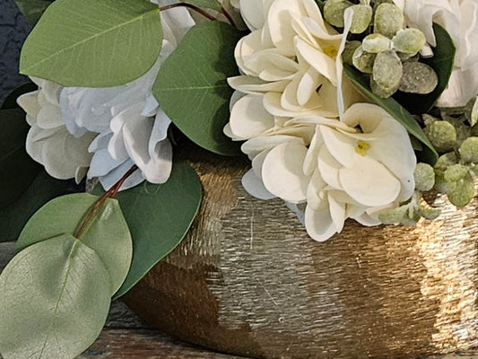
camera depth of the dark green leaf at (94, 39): 64 centimeters
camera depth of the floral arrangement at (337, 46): 66 centimeters
